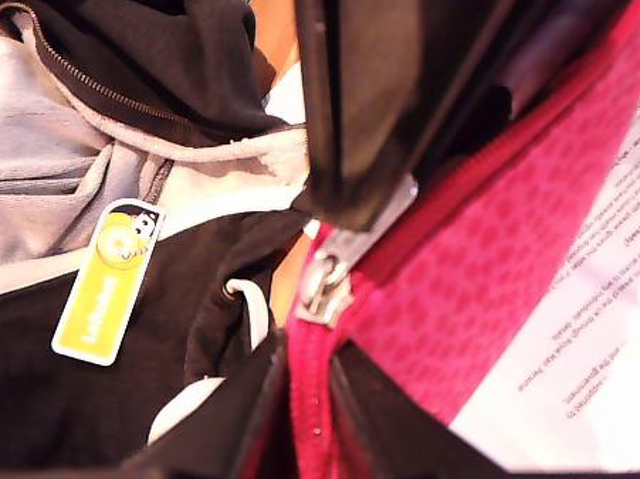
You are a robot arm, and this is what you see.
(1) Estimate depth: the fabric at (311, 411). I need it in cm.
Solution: 10.9
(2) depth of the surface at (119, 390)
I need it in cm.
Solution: 37.1
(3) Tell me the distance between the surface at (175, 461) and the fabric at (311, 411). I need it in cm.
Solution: 3.2
